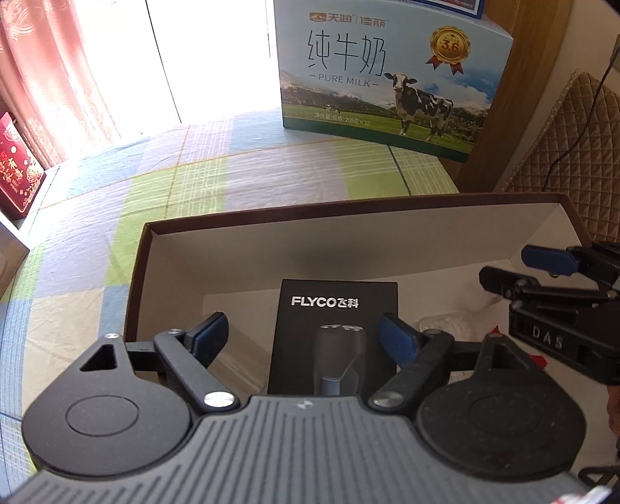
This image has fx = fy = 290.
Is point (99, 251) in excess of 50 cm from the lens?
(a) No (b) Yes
(a) No
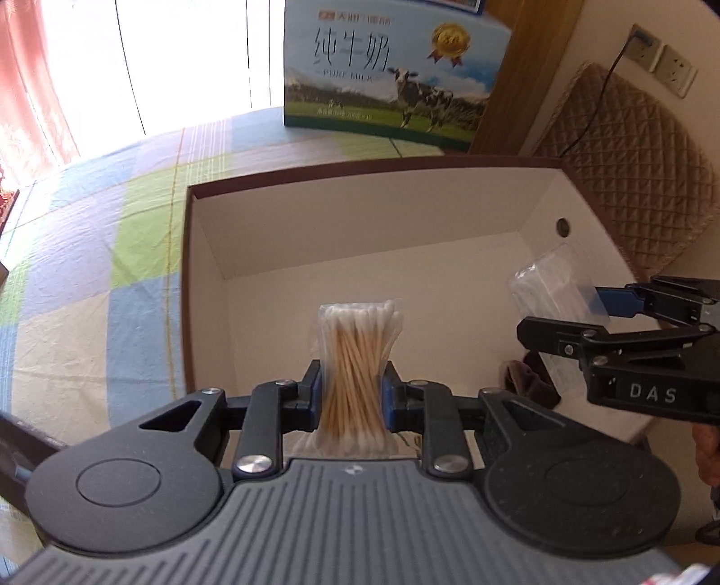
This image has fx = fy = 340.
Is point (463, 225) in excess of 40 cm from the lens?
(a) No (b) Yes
(a) No
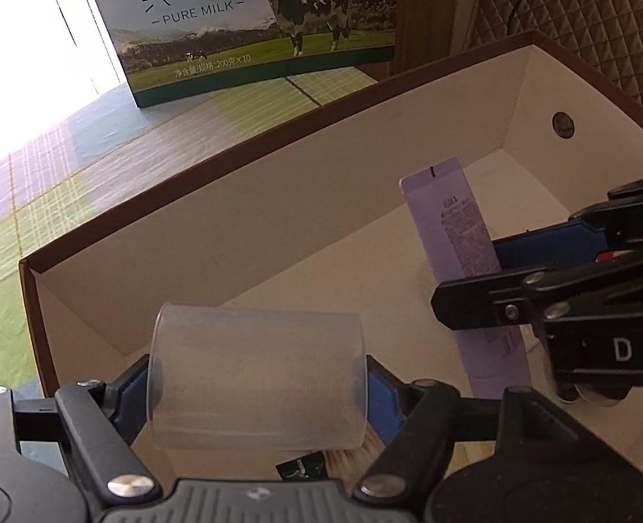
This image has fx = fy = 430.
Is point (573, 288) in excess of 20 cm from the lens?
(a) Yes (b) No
(b) No
